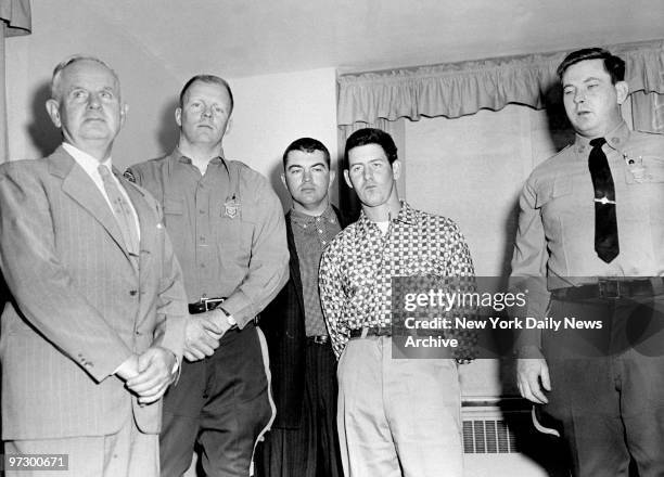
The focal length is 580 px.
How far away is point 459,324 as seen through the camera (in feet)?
7.36

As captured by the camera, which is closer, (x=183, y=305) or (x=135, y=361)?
(x=135, y=361)

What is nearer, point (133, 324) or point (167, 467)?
point (133, 324)

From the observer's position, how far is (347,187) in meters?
4.28

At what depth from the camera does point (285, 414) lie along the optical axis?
2.59 m

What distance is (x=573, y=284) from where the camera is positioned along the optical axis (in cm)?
212

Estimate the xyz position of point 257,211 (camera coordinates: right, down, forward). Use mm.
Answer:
(-301, -108, 2363)

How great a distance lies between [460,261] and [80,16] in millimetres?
2662

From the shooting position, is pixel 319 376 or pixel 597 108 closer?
pixel 597 108

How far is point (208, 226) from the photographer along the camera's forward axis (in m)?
2.31

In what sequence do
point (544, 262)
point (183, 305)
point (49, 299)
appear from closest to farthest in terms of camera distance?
point (49, 299), point (183, 305), point (544, 262)

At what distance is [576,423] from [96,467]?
1561 millimetres

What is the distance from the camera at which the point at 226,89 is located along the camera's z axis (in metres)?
2.44

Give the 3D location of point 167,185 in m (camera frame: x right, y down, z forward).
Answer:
(-0.67, -0.21, 2.36)

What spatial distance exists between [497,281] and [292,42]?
226 centimetres

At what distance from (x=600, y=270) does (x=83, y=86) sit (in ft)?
6.10

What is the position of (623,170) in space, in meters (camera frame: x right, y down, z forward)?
(1.08, -0.25, 2.16)

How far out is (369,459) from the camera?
6.88 feet

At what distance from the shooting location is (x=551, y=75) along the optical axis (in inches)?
166

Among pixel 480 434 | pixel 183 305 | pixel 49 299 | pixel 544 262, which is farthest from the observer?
pixel 480 434

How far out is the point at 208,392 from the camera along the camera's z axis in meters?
2.13

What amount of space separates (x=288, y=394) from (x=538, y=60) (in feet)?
10.2

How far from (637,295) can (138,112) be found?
10.7 feet
